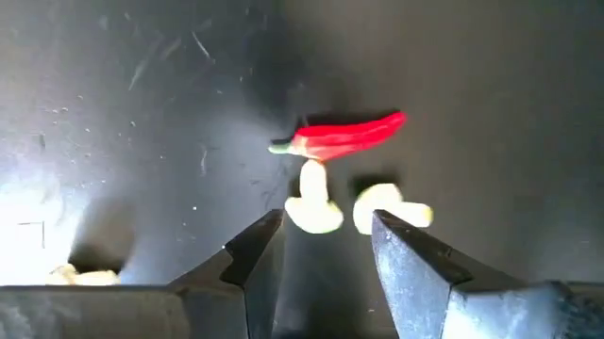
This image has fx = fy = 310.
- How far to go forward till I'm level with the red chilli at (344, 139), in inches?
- roughly 1.3 in
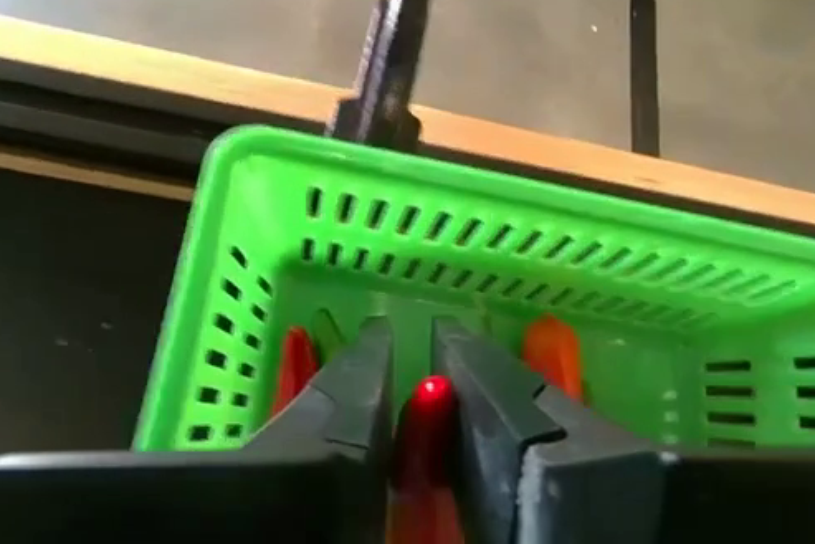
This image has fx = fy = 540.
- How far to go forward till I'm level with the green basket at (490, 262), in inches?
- roughly 1.2 in
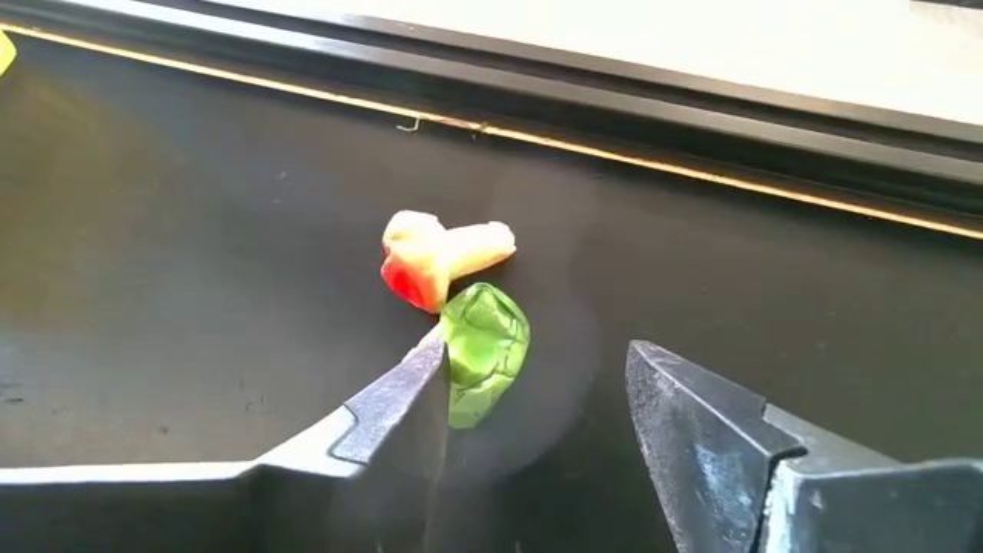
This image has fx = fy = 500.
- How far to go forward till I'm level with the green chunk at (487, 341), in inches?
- roughly 0.7 in
